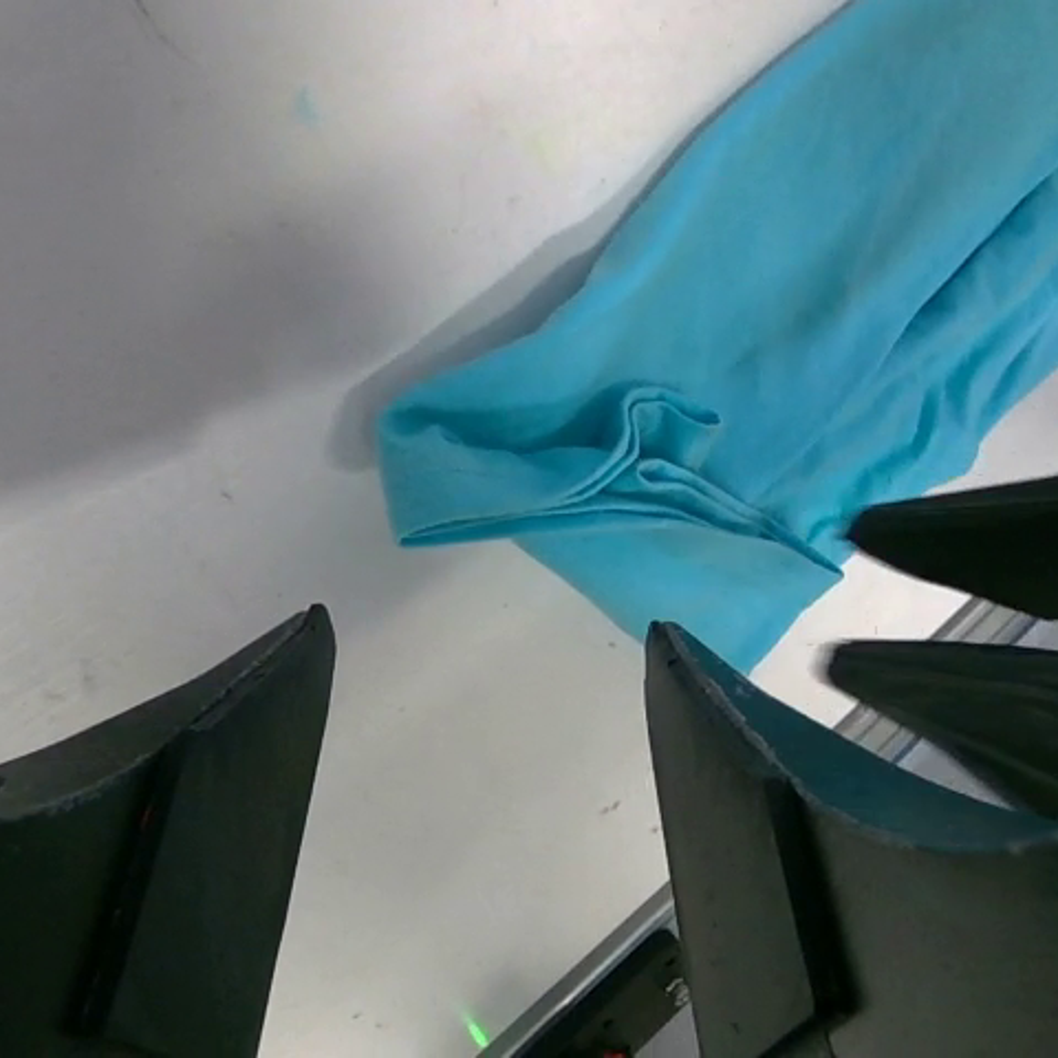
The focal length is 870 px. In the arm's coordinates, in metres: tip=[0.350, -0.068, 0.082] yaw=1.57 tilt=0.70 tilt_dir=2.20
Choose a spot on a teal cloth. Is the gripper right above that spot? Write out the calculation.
Teal cloth: at (918, 210)
Spot straight below the gripper: (324, 488)
Error right in the image ≈ 0.207 m
Error up in the image ≈ 0.049 m
Image right, in the arm's axes = (cos(yaw), sin(yaw)) = (cos(1.57), sin(1.57)) = (0.001, 1.000)
Image up, in the arm's axes = (-sin(yaw), cos(yaw)) = (-1.000, 0.001)
Move = error right × image right + error up × image up = 0.207 × (0.001, 1.000) + 0.049 × (-1.000, 0.001) = (-0.049, 0.207) m
New position = tip + move = (0.350, -0.068) + (-0.049, 0.207) = (0.301, 0.139) m
Distance to move = √((-0.049)² + 0.207²) = 0.213 m
Lined up (within 0.02 m)? 0.213 ≥ 0.02, so no
